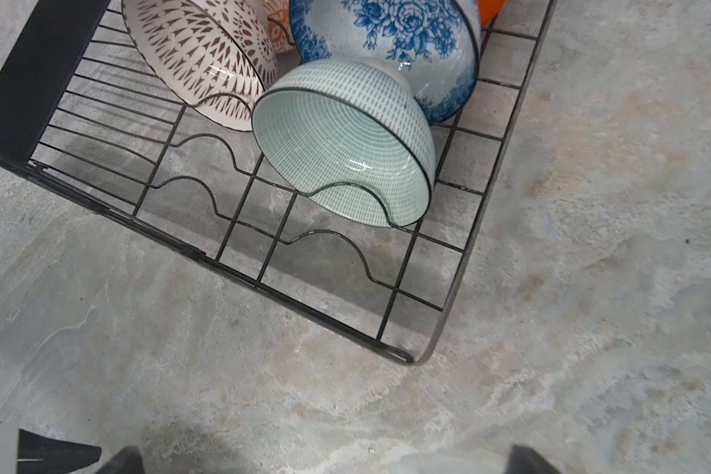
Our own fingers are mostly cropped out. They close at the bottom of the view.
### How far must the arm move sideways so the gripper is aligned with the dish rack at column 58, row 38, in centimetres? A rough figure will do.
Laterally, the dish rack at column 58, row 38 lies away from the gripper tips by 25 centimetres left.

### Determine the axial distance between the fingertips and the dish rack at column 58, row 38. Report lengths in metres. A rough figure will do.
The approach-axis offset between the TCP and the dish rack at column 58, row 38 is 0.35 metres.

